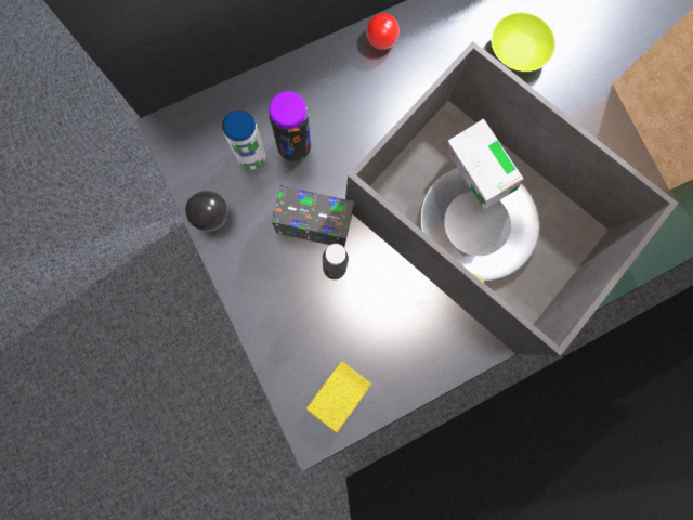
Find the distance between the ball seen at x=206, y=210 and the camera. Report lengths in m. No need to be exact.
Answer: ~0.82 m.
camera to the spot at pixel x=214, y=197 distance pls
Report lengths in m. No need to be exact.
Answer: ~0.83 m.
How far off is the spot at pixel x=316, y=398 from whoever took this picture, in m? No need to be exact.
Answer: ~0.81 m.
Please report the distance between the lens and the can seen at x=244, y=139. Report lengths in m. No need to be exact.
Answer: ~0.77 m.
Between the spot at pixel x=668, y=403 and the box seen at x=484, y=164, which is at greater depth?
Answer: The spot at pixel x=668, y=403.
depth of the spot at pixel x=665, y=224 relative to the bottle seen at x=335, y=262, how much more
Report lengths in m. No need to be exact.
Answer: ~0.17 m.
